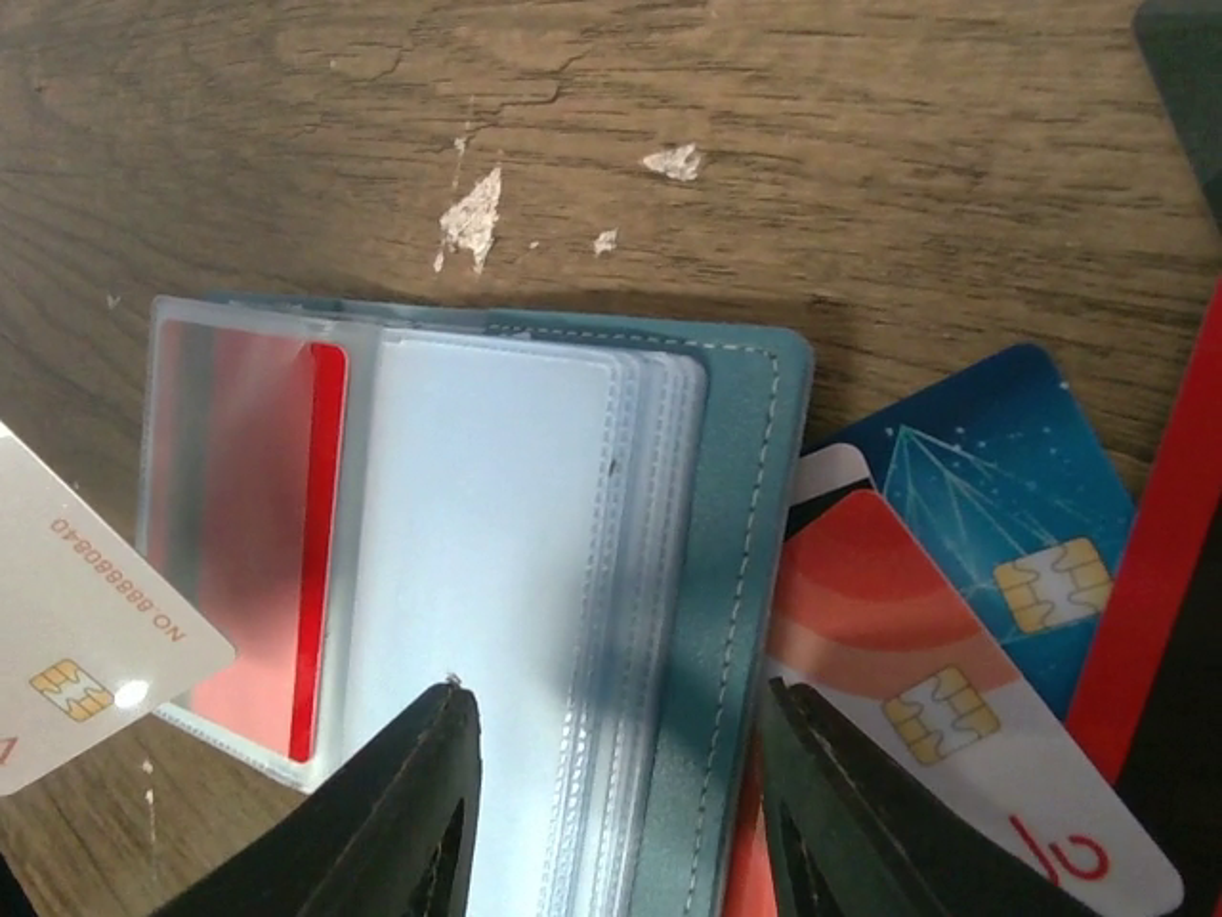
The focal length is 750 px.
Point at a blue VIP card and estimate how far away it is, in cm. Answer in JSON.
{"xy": [990, 463], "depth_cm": 8.8}
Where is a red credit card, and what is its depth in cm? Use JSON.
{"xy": [249, 415], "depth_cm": 15.0}
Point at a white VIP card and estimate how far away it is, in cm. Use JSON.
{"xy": [100, 640], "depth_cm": 12.4}
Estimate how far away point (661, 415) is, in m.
0.100
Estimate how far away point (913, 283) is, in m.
0.094
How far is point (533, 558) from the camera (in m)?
0.111
